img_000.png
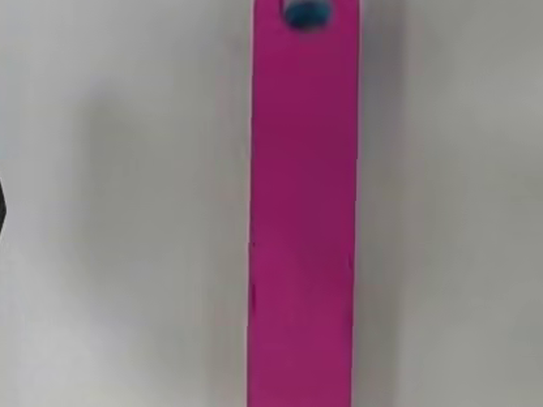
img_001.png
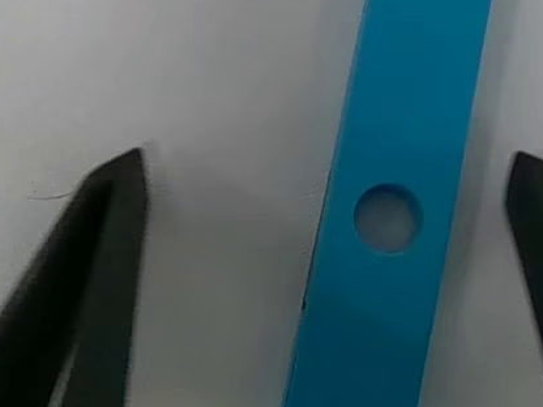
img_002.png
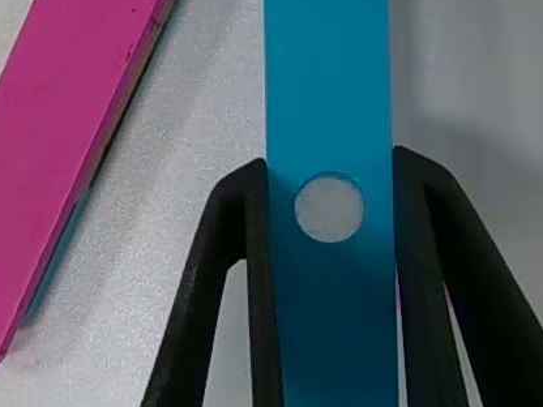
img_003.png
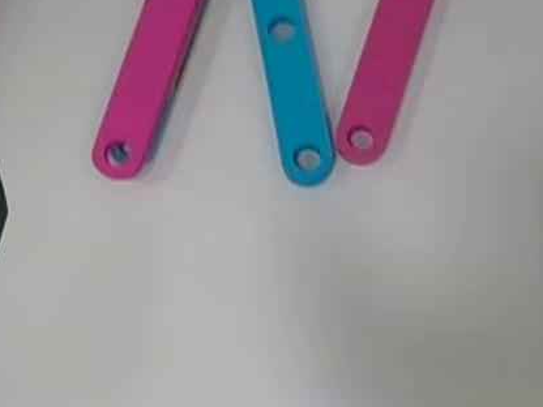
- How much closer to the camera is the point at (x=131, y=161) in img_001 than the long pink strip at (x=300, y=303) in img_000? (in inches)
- 1.6 inches
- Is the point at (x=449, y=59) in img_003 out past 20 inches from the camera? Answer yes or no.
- No
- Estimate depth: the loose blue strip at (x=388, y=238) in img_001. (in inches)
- 4.7 inches
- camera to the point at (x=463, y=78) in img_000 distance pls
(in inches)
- 6.5 inches
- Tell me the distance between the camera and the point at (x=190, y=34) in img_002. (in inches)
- 5.8 inches
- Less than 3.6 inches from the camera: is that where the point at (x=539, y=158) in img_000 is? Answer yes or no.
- No
